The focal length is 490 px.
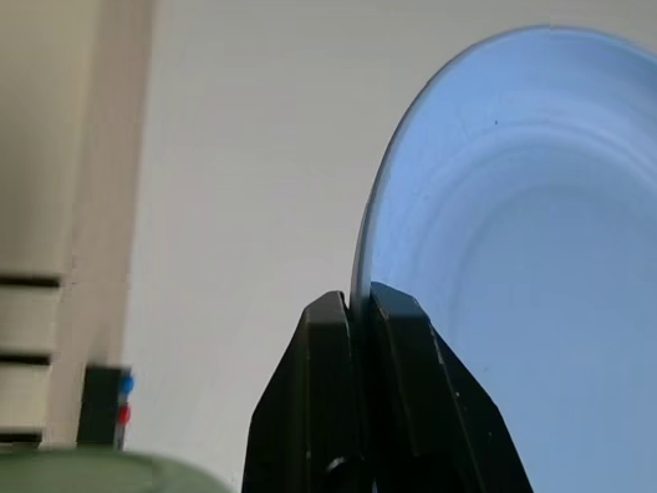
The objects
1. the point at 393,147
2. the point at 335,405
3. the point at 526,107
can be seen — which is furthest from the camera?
the point at 526,107

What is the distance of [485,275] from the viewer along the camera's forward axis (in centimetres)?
13.1

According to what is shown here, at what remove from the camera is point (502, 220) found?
140 mm

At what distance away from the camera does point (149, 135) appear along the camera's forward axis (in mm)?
790

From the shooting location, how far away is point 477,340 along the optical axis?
124 millimetres

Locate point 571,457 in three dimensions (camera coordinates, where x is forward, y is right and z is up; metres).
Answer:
(0.124, 0.061, -0.053)

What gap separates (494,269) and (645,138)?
9.1cm

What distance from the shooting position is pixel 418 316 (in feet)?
0.259

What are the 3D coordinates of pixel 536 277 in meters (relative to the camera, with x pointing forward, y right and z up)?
(0.138, 0.058, -0.008)

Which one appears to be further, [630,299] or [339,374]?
[630,299]

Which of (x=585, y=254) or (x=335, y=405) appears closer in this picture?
(x=335, y=405)

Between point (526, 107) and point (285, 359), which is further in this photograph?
point (526, 107)

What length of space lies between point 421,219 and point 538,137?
0.058m

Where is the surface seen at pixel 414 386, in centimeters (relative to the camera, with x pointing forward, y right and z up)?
(6.7, 1.2, -1.9)

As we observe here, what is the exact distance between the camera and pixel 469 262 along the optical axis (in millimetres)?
131

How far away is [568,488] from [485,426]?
7.7 centimetres

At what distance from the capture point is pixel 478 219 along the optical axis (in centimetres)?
13.7

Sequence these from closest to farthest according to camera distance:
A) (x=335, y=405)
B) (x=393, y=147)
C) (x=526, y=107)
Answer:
1. (x=335, y=405)
2. (x=393, y=147)
3. (x=526, y=107)

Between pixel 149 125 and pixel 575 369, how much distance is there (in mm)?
786

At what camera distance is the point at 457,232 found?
132mm

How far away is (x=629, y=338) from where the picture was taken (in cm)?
14.5
